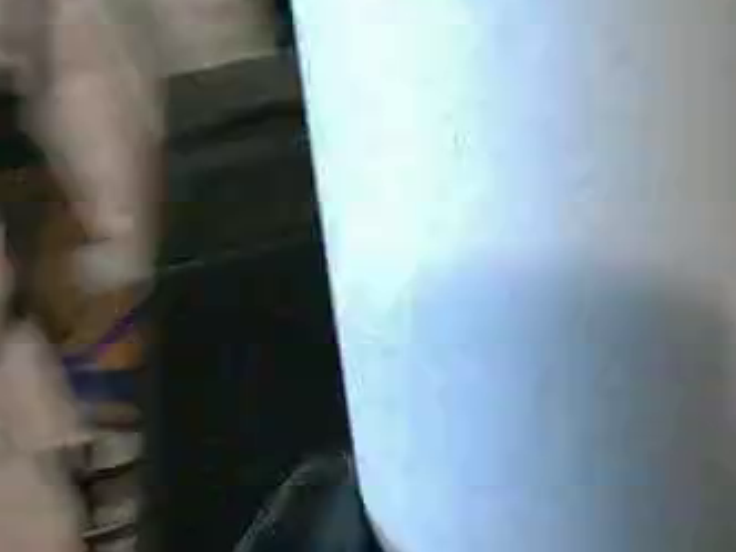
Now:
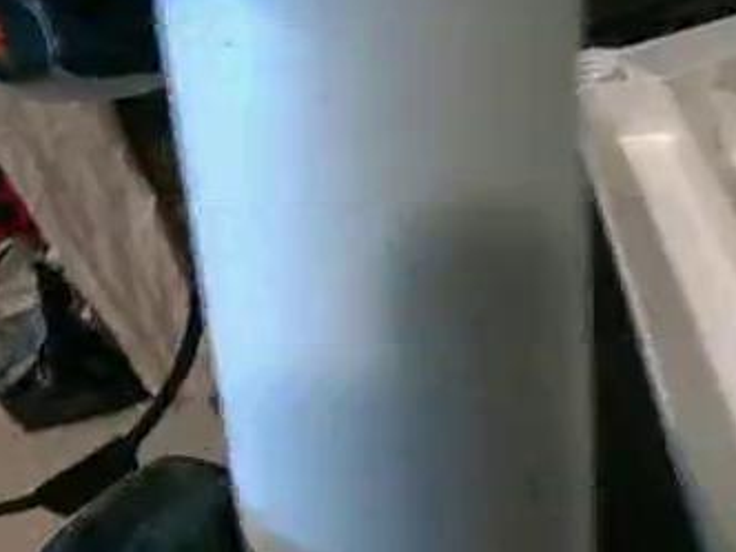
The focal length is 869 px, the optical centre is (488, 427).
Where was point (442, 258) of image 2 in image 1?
moved
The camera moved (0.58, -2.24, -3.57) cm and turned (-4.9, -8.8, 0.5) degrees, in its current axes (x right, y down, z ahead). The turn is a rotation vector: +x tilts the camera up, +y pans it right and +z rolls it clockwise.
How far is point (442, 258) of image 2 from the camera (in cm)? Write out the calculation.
Same point in image 1: it moved, so can't triangulate
Depth by eye ≈ 7.4 cm
